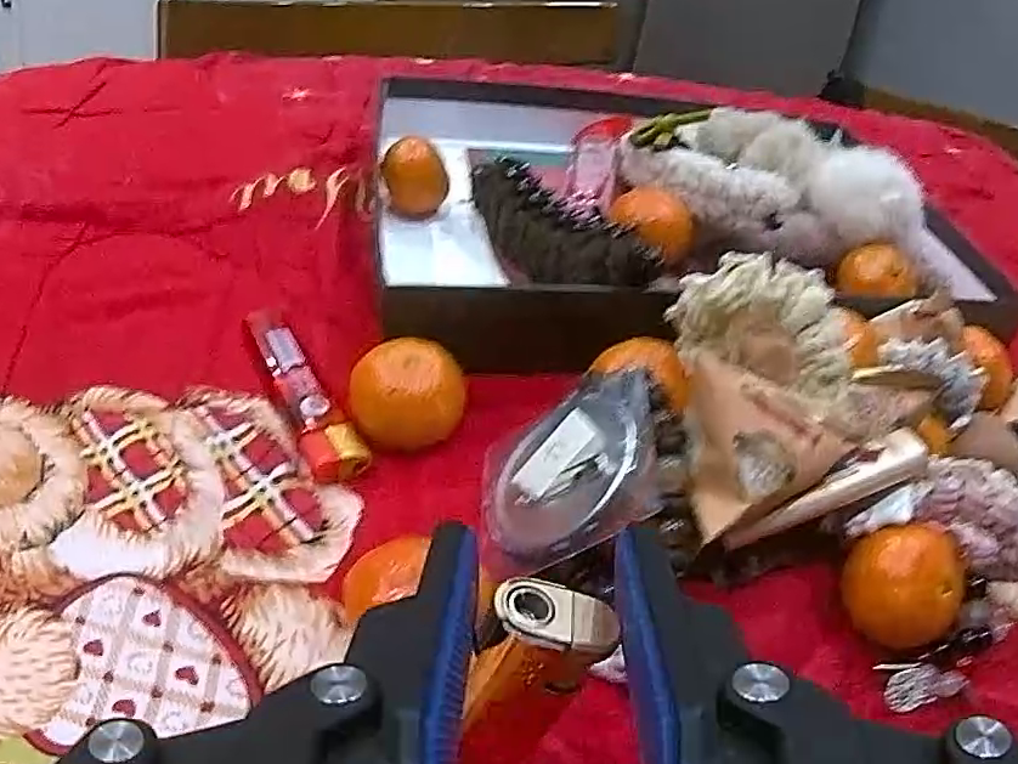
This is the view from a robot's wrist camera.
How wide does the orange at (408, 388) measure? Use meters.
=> ~0.04 meters.
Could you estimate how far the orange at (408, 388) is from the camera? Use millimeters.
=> ~231 millimeters.
